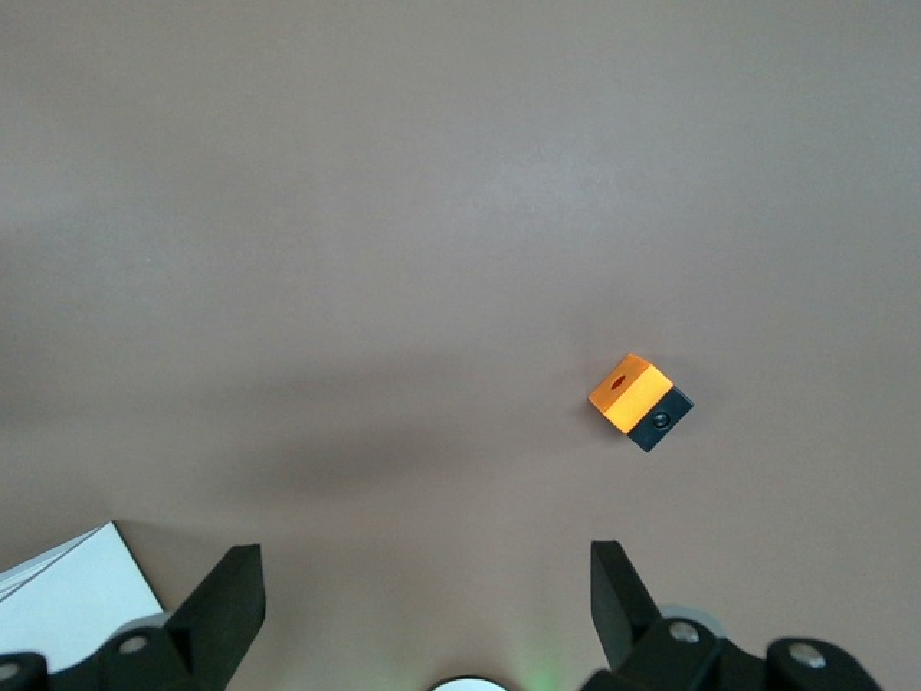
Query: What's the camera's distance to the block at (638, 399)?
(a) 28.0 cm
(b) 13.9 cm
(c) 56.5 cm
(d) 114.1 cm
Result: (c)
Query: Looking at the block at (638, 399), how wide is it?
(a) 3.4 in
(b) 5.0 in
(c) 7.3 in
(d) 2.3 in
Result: (a)
